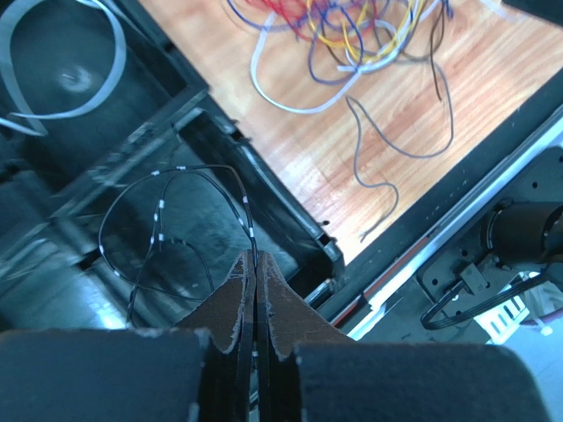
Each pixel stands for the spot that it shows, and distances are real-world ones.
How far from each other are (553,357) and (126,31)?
48.8cm

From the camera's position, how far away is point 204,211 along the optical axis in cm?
30.9

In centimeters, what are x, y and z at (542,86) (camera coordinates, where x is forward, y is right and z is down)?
(39.9, 26.3, -12.6)

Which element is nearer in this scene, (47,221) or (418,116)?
(47,221)

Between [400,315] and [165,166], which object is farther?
[400,315]

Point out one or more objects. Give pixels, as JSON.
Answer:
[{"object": "white cable", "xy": [65, 115]}]

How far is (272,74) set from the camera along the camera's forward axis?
12.68 inches

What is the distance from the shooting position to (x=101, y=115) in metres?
0.283

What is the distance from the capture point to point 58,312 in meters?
0.282

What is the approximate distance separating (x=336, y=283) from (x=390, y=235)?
9.3 centimetres

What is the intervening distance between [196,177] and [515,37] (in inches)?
13.32

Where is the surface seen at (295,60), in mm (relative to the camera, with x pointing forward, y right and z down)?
(327, 12, -128)

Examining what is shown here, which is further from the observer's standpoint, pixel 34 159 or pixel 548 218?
pixel 548 218

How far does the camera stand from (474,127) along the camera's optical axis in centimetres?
37.4

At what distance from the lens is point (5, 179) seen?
0.199m

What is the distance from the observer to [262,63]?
1.049 feet

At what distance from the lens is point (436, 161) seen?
14.35 inches

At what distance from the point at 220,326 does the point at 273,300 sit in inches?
0.79
